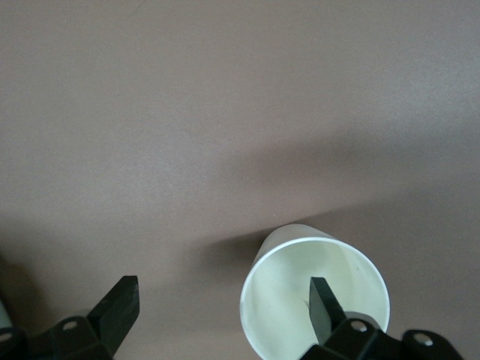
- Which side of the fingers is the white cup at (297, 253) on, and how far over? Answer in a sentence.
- The lateral shift required before the jaws line up with the white cup at (297, 253) is 5.4 cm right.
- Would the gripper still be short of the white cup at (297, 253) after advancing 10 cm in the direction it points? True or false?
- False.
